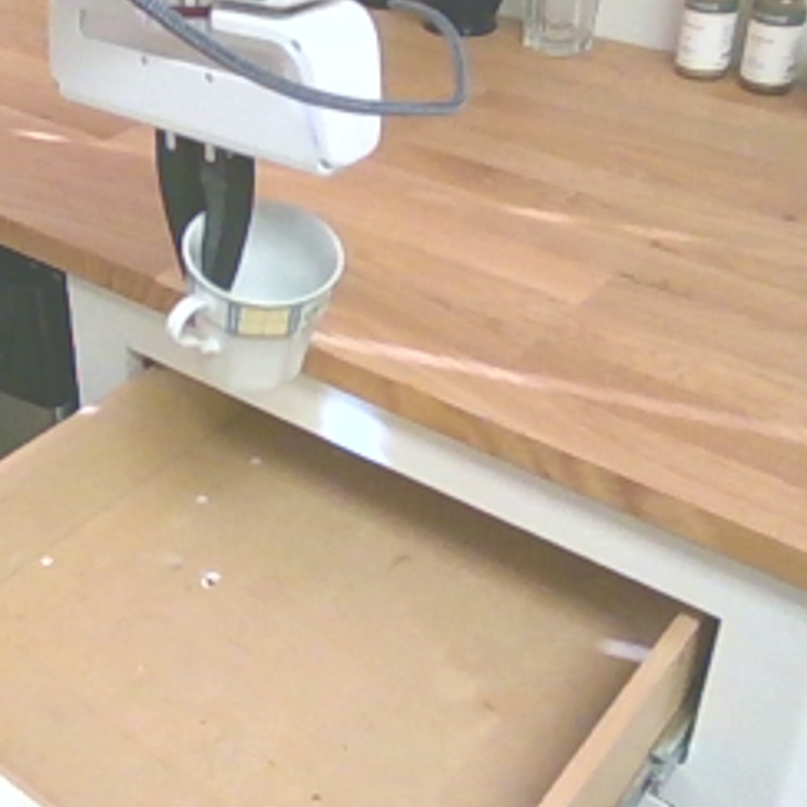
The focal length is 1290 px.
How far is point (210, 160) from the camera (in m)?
0.654
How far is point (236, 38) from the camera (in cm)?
60.3
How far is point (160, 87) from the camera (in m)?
0.647
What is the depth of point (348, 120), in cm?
58.4
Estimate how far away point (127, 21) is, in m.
0.649
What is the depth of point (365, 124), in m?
0.593
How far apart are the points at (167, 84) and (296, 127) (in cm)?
8.4
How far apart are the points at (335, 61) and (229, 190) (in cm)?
11.1
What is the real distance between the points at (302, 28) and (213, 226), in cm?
14.0
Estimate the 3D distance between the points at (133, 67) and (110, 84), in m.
0.022
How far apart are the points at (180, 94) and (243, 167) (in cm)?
4.9
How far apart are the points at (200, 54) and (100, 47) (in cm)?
6.9
